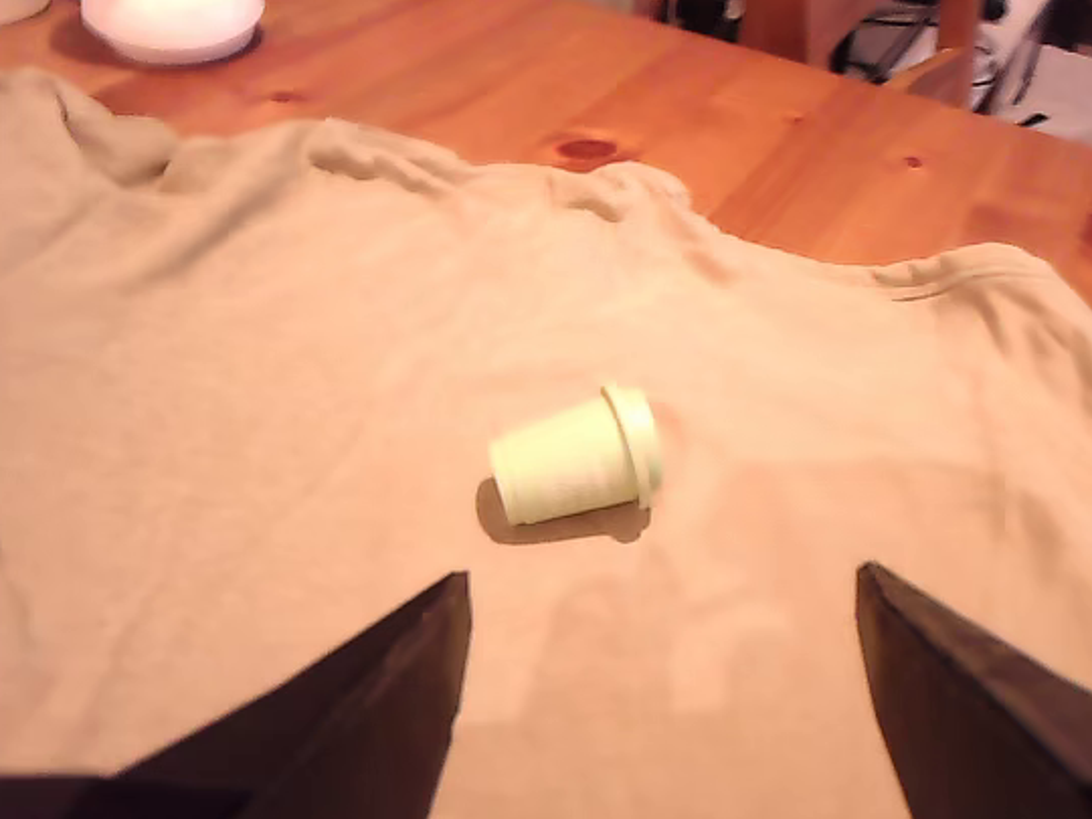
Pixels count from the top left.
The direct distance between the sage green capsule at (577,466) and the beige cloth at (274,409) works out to 99 millimetres.
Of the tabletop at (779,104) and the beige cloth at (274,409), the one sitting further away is the tabletop.
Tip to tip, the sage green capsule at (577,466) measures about 45 millimetres.
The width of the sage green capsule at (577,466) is 28 millimetres.
